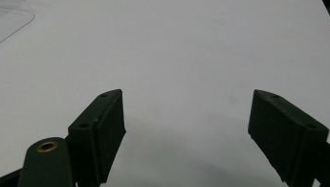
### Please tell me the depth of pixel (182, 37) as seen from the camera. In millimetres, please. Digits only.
207

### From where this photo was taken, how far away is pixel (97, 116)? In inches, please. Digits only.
3

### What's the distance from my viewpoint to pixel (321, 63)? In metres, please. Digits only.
0.18

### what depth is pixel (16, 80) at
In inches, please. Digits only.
7

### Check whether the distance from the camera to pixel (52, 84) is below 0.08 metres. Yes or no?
No

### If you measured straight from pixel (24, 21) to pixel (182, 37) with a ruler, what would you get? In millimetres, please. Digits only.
176

